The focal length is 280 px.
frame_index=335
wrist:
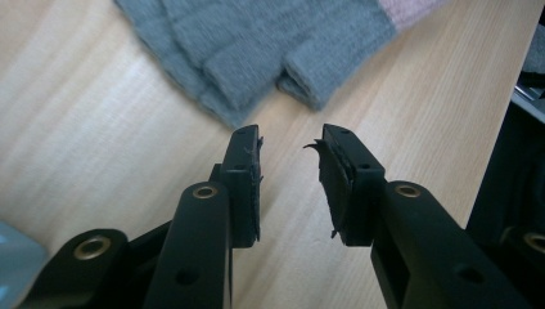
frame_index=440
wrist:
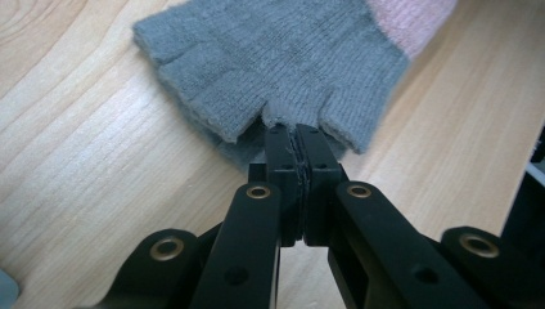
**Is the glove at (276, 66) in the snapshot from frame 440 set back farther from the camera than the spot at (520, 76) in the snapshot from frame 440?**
No.

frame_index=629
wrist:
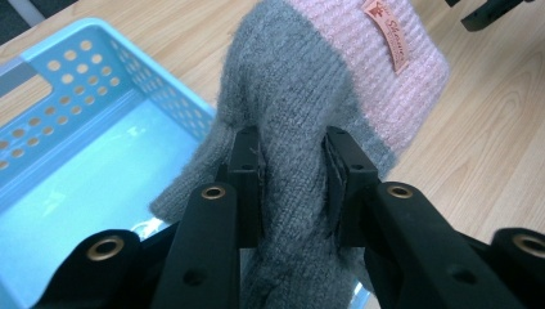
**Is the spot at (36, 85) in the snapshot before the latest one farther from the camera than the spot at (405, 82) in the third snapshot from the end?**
No.

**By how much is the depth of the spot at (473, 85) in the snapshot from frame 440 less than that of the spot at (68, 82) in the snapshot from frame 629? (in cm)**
5.0cm.

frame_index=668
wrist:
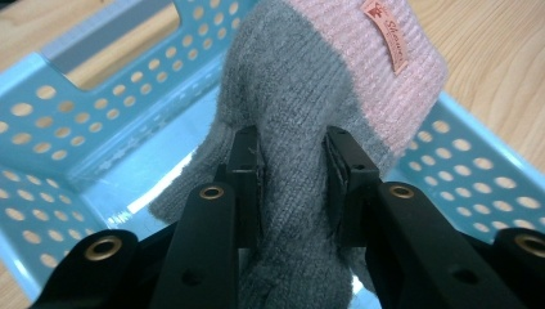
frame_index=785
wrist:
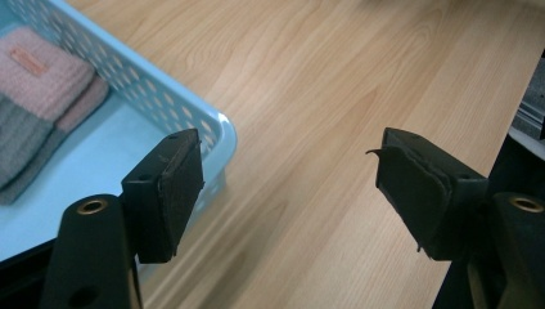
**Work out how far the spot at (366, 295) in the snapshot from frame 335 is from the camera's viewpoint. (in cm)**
13.9cm.

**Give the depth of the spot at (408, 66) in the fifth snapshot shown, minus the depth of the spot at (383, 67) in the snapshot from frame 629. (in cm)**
17.4cm.

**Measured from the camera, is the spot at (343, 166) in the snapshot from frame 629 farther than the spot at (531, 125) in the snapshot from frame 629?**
No.

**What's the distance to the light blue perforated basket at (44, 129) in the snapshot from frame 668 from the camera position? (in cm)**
17.0cm.

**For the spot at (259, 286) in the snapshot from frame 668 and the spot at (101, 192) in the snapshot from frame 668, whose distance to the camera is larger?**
The spot at (101, 192) in the snapshot from frame 668.

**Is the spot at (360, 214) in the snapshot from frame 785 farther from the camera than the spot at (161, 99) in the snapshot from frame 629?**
No.

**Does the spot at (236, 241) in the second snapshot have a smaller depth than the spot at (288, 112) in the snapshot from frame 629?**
Yes.

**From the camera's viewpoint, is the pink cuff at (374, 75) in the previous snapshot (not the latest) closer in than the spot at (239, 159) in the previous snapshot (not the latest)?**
No.

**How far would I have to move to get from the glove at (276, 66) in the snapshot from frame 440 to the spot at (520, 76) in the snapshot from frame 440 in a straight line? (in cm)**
19.5cm.

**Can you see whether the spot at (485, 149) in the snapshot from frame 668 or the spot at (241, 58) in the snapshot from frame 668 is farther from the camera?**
The spot at (485, 149) in the snapshot from frame 668.

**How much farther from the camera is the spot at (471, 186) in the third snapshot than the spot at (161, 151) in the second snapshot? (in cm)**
13.6cm.

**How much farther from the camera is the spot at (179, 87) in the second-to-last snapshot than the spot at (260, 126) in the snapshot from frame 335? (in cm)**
8.3cm.

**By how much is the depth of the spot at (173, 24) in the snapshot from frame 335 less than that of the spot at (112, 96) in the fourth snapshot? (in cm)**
4.6cm.

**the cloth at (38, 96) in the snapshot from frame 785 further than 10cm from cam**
Yes.

